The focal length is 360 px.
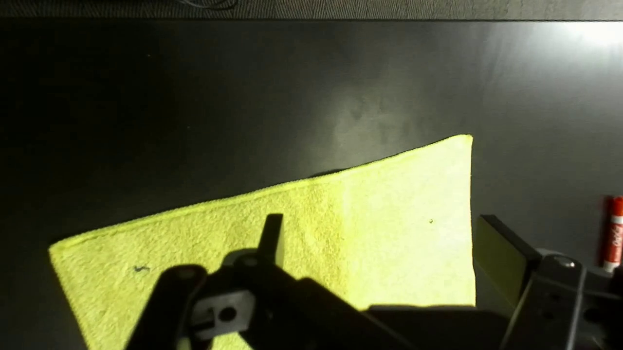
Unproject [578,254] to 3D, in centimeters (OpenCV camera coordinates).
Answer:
(37.7, 11.1, 50.7)

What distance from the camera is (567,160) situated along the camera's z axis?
0.446 metres

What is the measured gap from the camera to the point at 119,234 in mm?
235

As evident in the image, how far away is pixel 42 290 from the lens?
22.4 centimetres

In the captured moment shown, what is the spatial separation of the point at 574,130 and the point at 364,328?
0.482 metres

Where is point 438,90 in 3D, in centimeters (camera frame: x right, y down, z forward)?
(11.7, -8.1, 33.1)

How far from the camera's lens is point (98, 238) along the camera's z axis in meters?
0.230

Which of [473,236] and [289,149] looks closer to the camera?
[289,149]

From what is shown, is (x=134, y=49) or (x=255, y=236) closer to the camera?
(x=134, y=49)

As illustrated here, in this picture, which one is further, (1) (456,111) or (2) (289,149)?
(1) (456,111)

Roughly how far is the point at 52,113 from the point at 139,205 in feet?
0.240

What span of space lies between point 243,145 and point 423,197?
19.0 cm

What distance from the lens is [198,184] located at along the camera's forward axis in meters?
0.252

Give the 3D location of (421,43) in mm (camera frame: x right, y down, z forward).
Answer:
(94, -116, 310)

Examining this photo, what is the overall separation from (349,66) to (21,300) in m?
0.273

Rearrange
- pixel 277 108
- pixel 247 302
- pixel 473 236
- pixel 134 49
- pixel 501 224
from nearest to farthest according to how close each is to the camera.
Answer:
pixel 247 302 < pixel 501 224 < pixel 134 49 < pixel 277 108 < pixel 473 236

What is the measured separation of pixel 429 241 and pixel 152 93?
0.949ft

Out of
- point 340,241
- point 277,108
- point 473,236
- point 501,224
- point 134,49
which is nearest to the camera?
point 501,224

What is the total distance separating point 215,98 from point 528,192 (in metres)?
0.380

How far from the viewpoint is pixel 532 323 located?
0.081m

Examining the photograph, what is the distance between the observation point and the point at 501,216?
416 millimetres

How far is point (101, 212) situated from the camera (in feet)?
0.752

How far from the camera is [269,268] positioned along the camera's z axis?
0.111 meters
